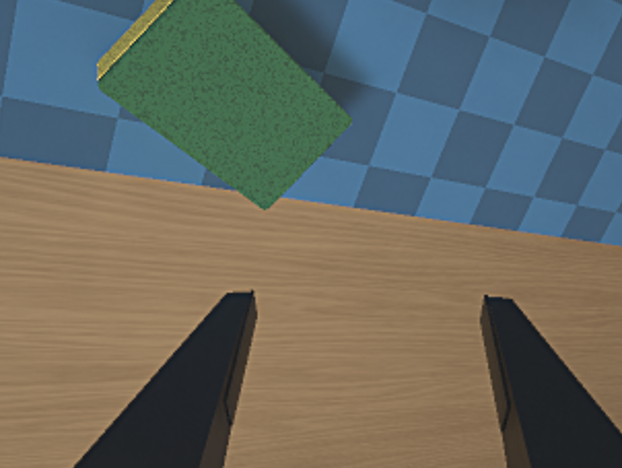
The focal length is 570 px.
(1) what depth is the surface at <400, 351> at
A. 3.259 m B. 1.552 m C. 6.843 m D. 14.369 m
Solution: B
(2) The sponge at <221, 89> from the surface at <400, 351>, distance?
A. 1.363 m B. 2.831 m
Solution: A
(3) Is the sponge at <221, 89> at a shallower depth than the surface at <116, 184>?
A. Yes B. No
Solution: A
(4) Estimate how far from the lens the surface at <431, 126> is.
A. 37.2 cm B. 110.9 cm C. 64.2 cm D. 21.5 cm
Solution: A
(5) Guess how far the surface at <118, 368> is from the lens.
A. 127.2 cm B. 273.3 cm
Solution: A
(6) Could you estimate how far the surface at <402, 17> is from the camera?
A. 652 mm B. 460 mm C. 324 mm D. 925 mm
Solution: C
